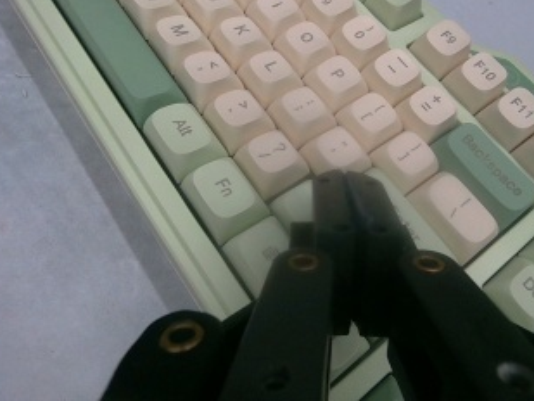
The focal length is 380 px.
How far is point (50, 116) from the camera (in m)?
0.136
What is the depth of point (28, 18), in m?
0.131
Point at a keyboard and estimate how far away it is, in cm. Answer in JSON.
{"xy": [247, 87], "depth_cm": 12.8}
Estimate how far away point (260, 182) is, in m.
0.111
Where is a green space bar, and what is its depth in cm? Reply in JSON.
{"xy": [146, 89], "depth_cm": 11.6}
